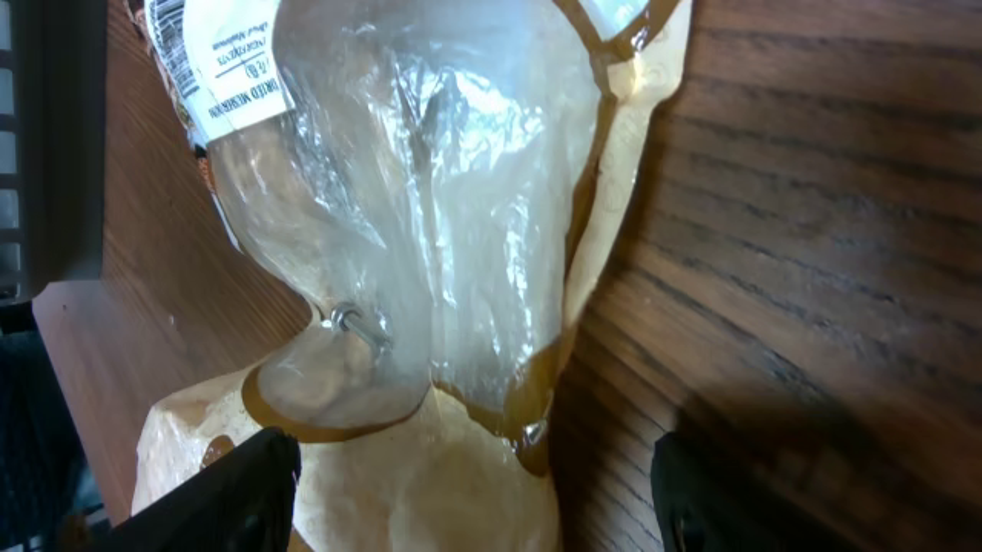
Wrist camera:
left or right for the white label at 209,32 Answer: left
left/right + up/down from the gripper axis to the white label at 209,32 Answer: 59 mm left and 74 mm up
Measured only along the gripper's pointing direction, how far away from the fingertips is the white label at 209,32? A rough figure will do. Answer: about 45 mm
